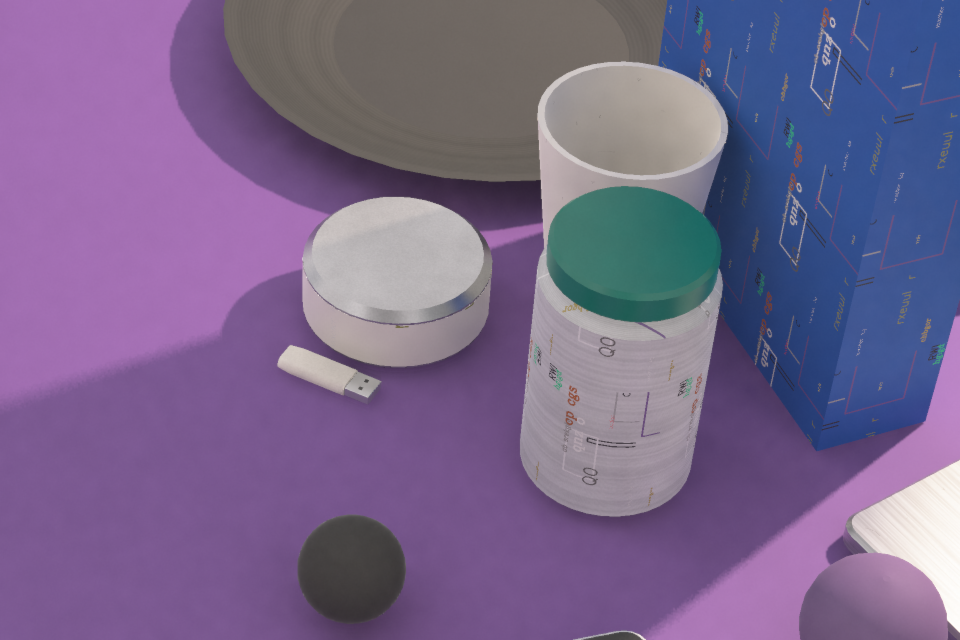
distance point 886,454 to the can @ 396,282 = 8.9 inches
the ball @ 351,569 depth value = 32.9 inches
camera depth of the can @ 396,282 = 37.9 inches
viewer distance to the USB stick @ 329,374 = 37.6 inches
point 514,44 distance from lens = 45.2 inches
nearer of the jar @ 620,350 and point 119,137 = The jar @ 620,350
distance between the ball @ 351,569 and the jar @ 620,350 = 5.2 inches
